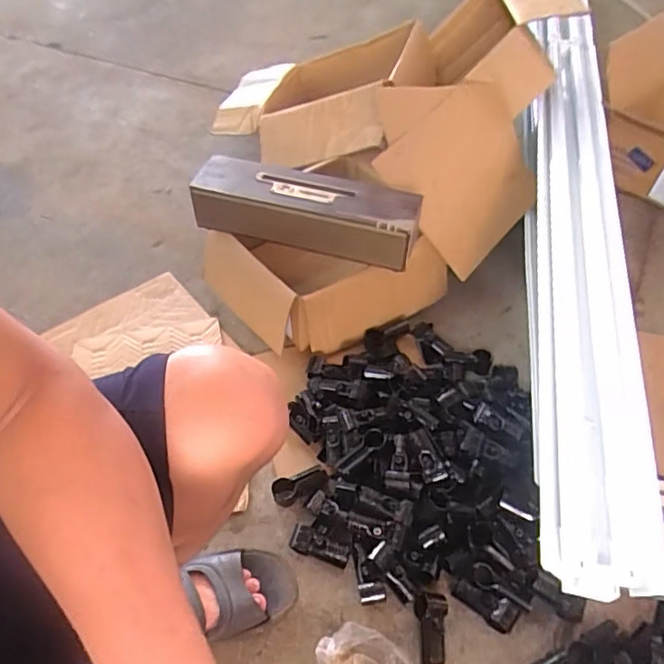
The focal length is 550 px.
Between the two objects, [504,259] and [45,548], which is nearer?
[45,548]

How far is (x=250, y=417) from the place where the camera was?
394 millimetres

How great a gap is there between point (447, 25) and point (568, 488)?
1.18 metres

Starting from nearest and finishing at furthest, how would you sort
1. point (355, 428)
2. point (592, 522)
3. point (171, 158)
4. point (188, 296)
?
point (592, 522)
point (355, 428)
point (188, 296)
point (171, 158)

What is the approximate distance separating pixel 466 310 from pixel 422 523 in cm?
45.7

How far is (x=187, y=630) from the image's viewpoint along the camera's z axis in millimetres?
288

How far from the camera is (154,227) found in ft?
4.09

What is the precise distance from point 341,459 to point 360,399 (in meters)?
0.12

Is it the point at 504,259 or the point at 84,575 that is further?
the point at 504,259

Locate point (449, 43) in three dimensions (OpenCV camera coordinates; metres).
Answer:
(0.294, -0.724, 1.443)

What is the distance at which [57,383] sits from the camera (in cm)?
34.4

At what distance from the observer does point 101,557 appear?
0.30 metres

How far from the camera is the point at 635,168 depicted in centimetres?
129.0

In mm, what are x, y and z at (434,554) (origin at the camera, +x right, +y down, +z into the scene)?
(135, 296, 714)

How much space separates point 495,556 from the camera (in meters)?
0.72

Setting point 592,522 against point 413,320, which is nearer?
point 592,522

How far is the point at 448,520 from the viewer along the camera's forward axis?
29.10 inches

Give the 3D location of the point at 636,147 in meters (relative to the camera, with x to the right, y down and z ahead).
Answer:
(0.729, -0.441, 1.376)

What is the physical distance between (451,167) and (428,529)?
2.113 feet

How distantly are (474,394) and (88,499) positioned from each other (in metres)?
0.69

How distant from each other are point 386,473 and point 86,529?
1.665ft

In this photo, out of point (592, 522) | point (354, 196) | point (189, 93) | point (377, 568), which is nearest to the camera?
point (592, 522)

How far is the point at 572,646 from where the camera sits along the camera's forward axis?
66.2 centimetres
